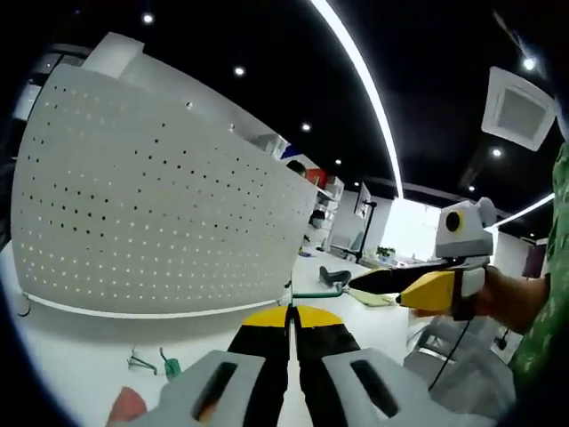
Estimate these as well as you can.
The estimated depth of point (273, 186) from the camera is 42.0 centimeters.
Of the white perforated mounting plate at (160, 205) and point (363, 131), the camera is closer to the white perforated mounting plate at (160, 205).
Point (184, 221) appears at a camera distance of 28.0 centimeters.
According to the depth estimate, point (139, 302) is 22.7 centimeters from the camera.
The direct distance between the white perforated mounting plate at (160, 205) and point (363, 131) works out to 358.5 centimeters.
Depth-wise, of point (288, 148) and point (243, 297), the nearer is point (243, 297).
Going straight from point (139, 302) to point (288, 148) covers 409.2 centimeters.
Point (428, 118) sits 191.5 centimeters from the camera.
